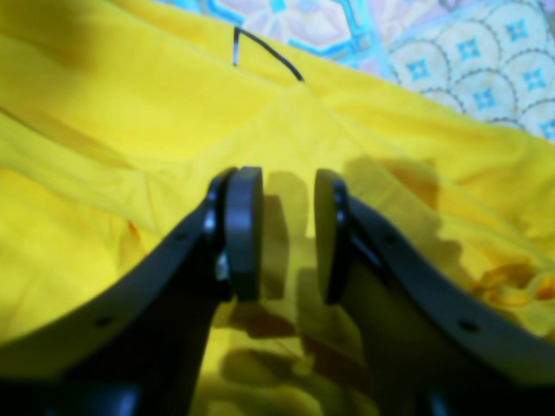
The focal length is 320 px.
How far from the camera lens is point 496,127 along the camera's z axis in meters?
0.15

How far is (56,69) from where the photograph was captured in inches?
6.03

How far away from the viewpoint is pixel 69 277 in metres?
0.15

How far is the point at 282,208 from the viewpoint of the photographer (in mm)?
147

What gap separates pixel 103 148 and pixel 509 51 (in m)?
0.21

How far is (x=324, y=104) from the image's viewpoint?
0.503ft

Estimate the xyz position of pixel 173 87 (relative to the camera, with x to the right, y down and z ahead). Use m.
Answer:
(-0.049, -0.057, 0.151)

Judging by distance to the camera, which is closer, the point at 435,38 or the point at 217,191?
the point at 217,191

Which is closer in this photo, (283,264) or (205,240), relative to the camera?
(205,240)

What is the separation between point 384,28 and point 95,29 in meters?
0.15

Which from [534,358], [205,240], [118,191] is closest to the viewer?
[534,358]

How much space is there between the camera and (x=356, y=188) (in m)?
0.14

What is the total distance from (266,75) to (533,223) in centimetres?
15.3

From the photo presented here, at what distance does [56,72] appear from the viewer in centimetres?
15.3

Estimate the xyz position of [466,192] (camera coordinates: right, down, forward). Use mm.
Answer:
(91, -8, 150)

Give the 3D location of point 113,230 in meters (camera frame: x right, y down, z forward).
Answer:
(-0.077, 0.010, 0.149)

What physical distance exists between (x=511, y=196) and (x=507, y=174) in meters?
0.01

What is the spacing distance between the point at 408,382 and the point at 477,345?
22 mm

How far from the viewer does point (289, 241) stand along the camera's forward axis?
148 millimetres

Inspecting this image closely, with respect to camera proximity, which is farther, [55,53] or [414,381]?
[55,53]

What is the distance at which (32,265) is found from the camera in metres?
0.15

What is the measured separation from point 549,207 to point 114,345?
0.19 m

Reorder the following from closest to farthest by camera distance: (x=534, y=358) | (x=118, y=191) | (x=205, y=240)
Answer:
(x=534, y=358) < (x=205, y=240) < (x=118, y=191)
